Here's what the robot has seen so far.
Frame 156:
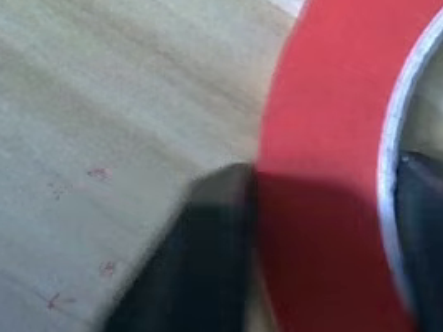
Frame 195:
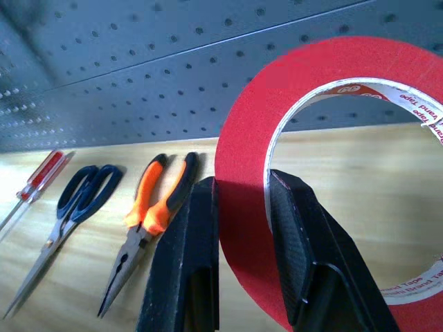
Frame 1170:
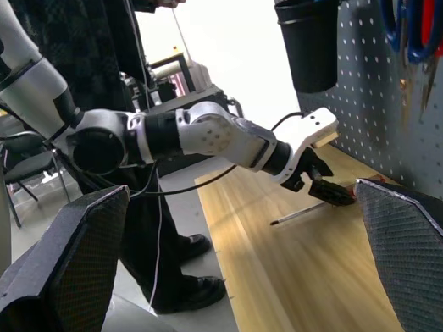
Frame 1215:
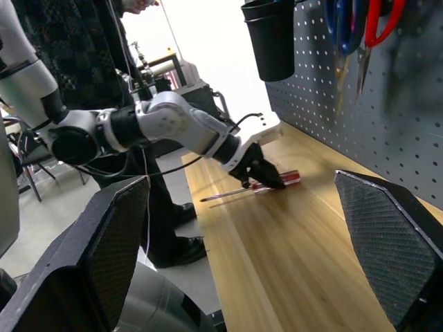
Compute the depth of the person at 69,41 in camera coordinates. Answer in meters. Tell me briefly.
The camera is 0.835 m from the person at 69,41.
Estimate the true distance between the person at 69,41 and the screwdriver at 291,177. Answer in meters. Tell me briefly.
Close to 0.795 m.
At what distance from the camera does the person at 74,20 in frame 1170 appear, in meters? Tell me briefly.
Close to 0.792 m.
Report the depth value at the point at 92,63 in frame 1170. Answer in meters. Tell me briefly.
0.827 m.
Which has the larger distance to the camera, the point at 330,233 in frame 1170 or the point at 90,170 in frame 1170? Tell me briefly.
It's the point at 330,233 in frame 1170.
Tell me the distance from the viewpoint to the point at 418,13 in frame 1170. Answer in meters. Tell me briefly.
0.295 m or so.
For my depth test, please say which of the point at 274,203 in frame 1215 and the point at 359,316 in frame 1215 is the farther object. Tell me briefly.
The farther one is the point at 274,203 in frame 1215.
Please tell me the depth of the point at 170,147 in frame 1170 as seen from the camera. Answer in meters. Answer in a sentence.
The camera is 0.409 m from the point at 170,147 in frame 1170.
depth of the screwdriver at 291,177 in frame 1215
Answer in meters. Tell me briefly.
Its depth is about 0.475 m.
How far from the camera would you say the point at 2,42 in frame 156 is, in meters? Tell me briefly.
Roughly 0.112 m.
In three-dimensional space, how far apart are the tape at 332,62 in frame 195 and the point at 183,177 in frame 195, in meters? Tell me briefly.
Just about 0.182 m.
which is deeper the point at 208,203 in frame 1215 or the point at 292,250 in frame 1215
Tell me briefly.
It would be the point at 208,203 in frame 1215.
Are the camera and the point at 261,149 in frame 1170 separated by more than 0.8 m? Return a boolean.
False
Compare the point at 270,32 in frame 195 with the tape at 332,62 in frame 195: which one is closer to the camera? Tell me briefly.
The tape at 332,62 in frame 195, I think.
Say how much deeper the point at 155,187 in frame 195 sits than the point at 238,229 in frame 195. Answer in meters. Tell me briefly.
0.196 m behind.
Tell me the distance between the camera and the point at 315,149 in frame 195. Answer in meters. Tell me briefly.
Depth: 0.227 m.
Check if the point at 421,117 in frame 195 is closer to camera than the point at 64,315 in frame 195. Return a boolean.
True
